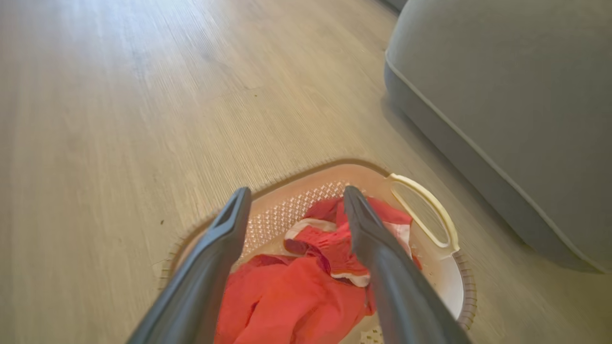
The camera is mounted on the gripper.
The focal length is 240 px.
I'm trying to tell which is farther from the camera, the spot at (286, 321) or the spot at (274, 137).
(A) the spot at (274, 137)
(B) the spot at (286, 321)
=> A
Using depth, how far is the spot at (286, 321) from the spot at (274, 137)?
(A) 36.4 cm
(B) 21.5 cm
=> A
distance from the spot at (89, 51) to the spot at (119, 329)?
(A) 67.6 cm
(B) 15.5 cm
(C) 32.4 cm
=> A
Give the 3D distance separating the spot at (145, 45) and the spot at (293, 213).
(A) 122.7 cm
(B) 34.9 cm
(C) 18.6 cm
(D) 65.4 cm
=> D
How far back from the lens is the spot at (119, 329)?
(A) 9.4 cm
(B) 30.9 cm
(C) 55.9 cm
(D) 17.1 cm
=> B
